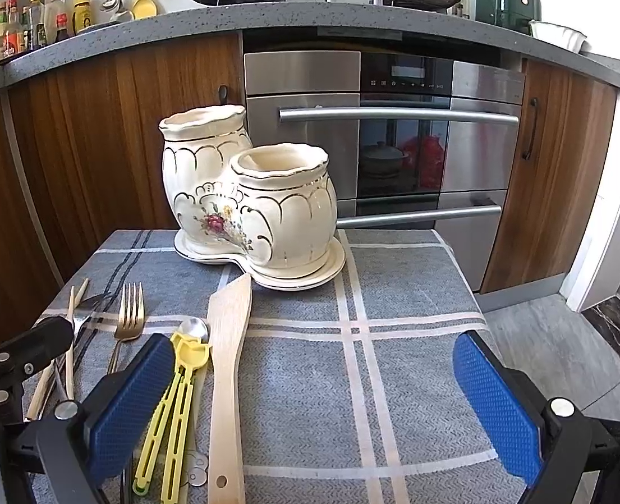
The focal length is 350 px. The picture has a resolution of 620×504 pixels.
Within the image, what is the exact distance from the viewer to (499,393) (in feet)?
0.253

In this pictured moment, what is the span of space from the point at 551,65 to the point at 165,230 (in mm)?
862

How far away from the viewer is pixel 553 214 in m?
0.801

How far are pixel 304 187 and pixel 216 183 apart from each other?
80 mm

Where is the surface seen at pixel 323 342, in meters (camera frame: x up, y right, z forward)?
(-0.071, 0.011, 0.265)

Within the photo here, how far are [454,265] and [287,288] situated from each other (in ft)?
0.592

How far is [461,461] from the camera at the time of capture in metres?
0.170

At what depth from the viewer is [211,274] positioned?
0.339 m

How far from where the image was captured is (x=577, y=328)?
0.880m

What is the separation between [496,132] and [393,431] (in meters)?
0.677

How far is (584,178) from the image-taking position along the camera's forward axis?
759 millimetres

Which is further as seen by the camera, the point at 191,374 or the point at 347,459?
the point at 191,374

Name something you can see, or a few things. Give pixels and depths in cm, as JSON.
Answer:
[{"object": "white ceramic two-pot holder", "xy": [253, 199], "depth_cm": 25.9}, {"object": "wooden spatula", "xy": [228, 379], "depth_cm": 21.7}, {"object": "steel oven", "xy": [404, 143], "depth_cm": 62.7}, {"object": "tiled floor", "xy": [566, 351], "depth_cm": 81.2}]

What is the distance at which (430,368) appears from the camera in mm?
235

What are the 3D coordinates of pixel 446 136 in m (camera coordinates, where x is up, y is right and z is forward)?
(0.231, 0.276, 0.630)

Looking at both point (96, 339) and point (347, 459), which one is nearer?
point (347, 459)

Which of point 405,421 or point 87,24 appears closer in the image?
point 405,421

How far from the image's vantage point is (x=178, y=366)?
23.2cm
